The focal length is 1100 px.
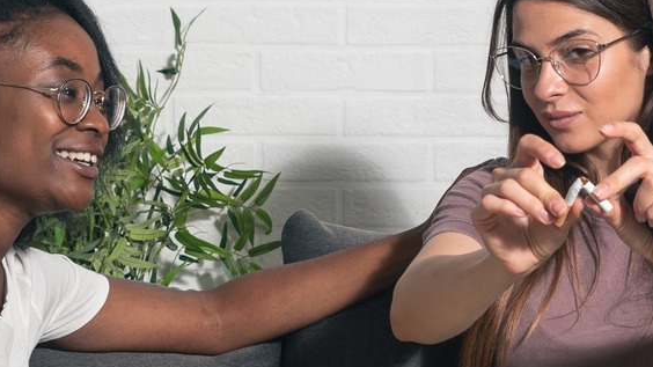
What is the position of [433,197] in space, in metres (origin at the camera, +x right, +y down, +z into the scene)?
(0.25, 0.03, 2.58)

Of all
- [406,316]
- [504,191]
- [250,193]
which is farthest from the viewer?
[250,193]

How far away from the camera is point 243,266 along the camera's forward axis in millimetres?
2463

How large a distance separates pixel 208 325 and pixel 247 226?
0.56 meters

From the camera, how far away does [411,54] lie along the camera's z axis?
2.54 meters

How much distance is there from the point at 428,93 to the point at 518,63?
2.66 feet

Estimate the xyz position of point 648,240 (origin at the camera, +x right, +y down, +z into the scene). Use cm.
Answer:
(41, 7, 141)

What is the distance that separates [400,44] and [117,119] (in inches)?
39.6

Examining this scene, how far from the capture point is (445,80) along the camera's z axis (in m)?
2.55

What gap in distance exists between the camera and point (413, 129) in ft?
8.39

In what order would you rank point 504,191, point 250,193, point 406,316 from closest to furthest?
point 504,191
point 406,316
point 250,193

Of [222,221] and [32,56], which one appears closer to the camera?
[32,56]

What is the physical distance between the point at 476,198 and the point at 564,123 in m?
0.19

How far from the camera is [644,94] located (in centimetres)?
178

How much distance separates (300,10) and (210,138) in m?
0.36

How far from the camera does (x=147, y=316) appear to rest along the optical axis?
1850 mm

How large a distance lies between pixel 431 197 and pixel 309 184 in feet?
0.94

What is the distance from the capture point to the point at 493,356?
1.76 meters

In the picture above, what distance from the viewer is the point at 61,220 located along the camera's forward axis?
2146 millimetres

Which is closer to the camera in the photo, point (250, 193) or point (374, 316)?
point (374, 316)

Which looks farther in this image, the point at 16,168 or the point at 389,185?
the point at 389,185

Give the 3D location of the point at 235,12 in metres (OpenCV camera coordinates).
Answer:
(-0.21, -0.39, 2.52)

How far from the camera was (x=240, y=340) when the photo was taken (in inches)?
75.7
